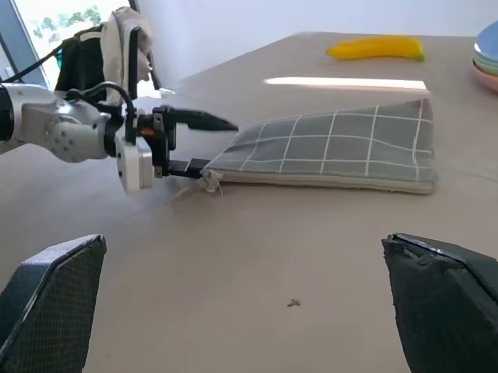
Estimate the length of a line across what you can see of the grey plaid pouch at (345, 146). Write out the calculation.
True size ≈ 20.4 cm
Edges: (229, 146), (432, 146)
Size in pixels = 432 - 229 = 203 px
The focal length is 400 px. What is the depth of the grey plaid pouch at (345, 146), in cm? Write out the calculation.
Depth = focal length · true size / size in pixels = 400 · 20.4 / 203 = 40.2 cm
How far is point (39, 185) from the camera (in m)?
0.527
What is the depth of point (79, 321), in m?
0.082
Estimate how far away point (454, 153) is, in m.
0.361
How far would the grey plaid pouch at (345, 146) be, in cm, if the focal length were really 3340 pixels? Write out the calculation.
Depth = focal length · true size / size in pixels = 3340 · 20.4 / 203 = 335.6 cm
